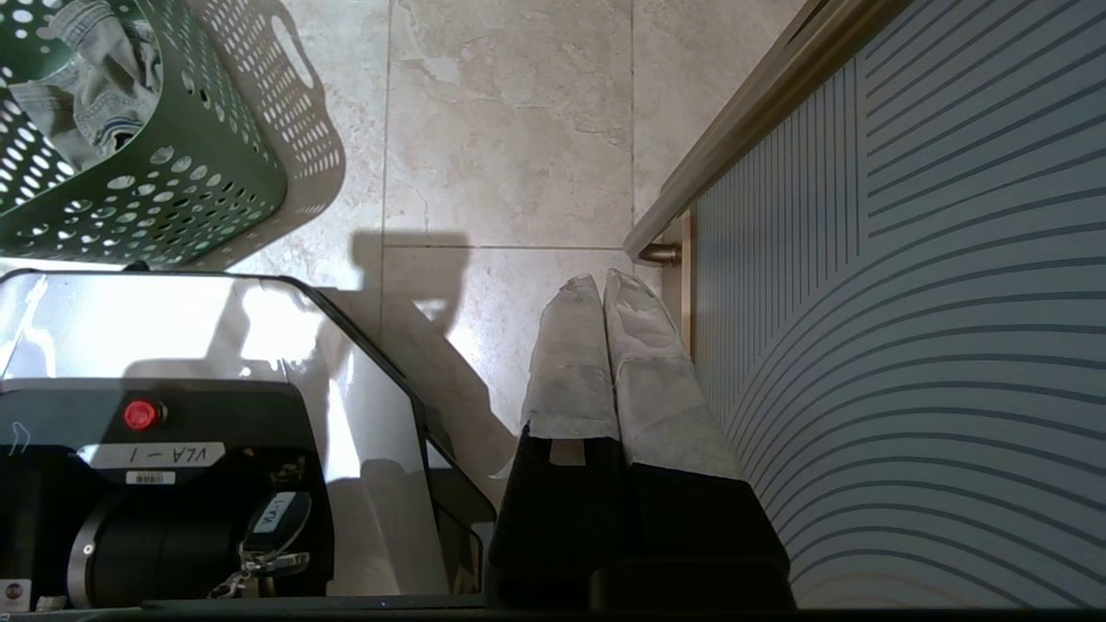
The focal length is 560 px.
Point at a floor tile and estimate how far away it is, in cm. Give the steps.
Pixel: (508, 98)
Edges: (388, 123), (629, 123)
Apparent size = 629 − 388 = 241 px
Actual size ≈ 32.1 cm
Depth = focal length × actual size / apparent size = 560 × 32.1 / 241 = 74.6 cm
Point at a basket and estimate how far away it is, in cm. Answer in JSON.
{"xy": [190, 184], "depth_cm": 52.2}
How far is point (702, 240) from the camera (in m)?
0.597
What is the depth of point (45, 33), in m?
0.667
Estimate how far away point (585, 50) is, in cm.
74.9
